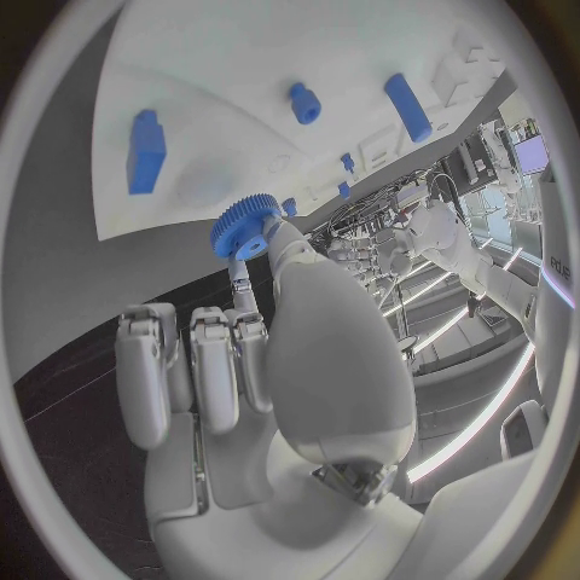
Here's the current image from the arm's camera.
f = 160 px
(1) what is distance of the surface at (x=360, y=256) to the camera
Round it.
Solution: That's 39cm.
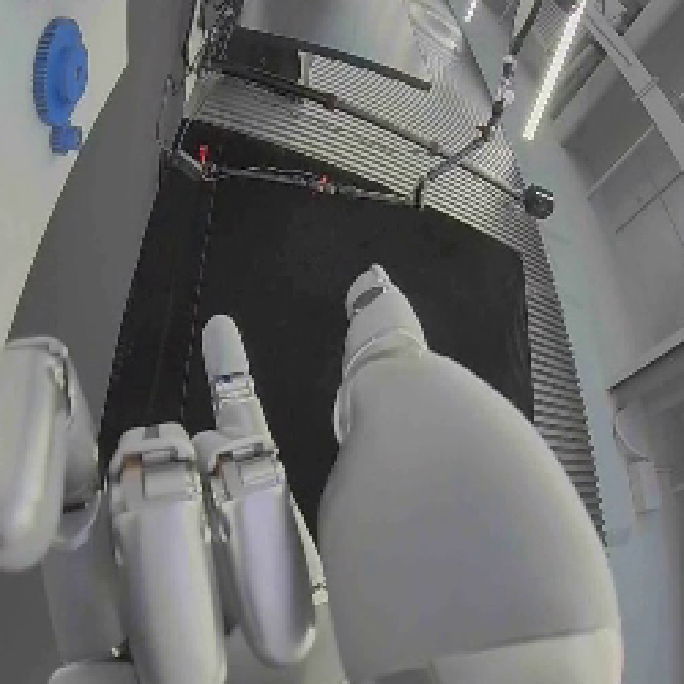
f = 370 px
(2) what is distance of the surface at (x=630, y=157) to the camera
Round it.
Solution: That's 233cm.
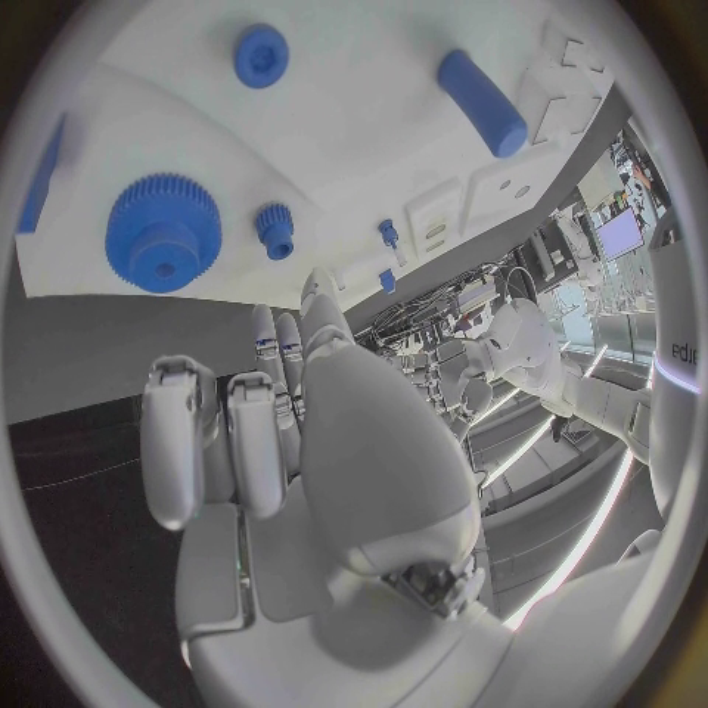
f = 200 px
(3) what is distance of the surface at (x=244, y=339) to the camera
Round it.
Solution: That's 27cm.
